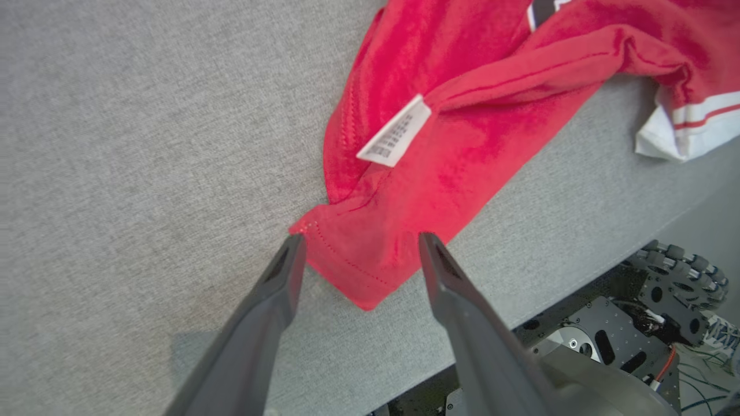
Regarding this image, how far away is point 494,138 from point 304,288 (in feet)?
0.388

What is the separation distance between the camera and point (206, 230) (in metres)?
0.130

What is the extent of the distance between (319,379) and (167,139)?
137mm

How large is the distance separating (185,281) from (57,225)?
0.062 m

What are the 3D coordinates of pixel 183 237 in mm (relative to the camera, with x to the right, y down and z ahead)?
(-85, 16, 129)

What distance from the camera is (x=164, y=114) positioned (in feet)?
0.414

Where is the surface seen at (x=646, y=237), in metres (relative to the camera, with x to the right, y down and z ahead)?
(0.190, 0.024, 0.190)

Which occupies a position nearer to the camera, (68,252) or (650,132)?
(68,252)

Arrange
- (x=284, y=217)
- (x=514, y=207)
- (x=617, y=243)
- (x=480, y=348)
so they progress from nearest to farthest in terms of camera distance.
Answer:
(x=480, y=348) < (x=284, y=217) < (x=514, y=207) < (x=617, y=243)

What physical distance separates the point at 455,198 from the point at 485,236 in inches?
1.23

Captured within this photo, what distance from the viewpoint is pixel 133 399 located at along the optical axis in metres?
0.130

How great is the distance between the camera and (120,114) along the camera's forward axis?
4.87 inches

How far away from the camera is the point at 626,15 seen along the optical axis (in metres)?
0.138

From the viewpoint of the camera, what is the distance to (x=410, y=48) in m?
0.127

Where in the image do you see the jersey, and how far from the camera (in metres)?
(463,156), 0.139 metres

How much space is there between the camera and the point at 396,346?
150 mm

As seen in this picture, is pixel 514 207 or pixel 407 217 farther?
pixel 514 207

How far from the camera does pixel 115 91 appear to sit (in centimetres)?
12.4
